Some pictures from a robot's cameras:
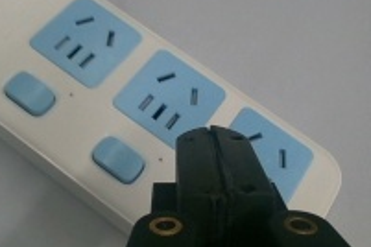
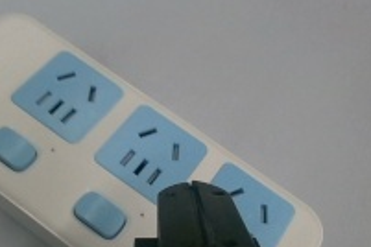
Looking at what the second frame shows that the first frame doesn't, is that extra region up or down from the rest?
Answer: up
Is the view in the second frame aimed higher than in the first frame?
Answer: yes
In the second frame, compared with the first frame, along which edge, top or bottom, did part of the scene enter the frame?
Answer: top
